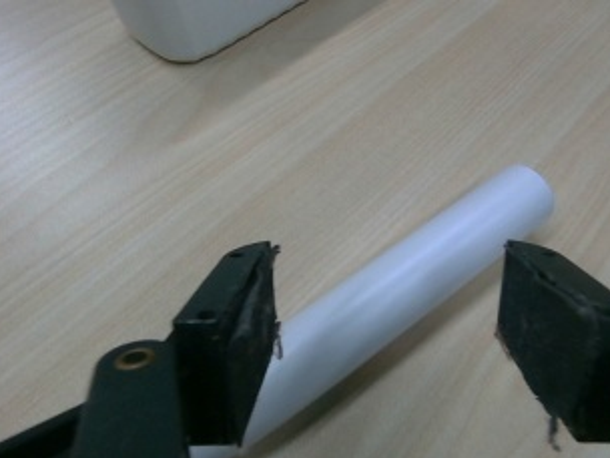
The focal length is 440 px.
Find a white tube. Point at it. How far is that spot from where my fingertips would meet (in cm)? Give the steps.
Where the fingertips would meet: pixel (394, 266), depth: about 11.2 cm
White tube: pixel (382, 298), depth: about 13.5 cm
Forward = object depth - fingertip depth = 13.5 - 11.2 = 2.3 cm
Right of the fingertips: about -0.2 cm
Down from the fingertips: about 1.1 cm
Total distance = sqrt(forward^2 + right^2 + down^2) = sqrt(2.3^2 + (-0.2)^2 + 1.1^2) = 2.6 cm
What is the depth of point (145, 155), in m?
0.197
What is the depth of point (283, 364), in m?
0.125
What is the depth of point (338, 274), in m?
0.161
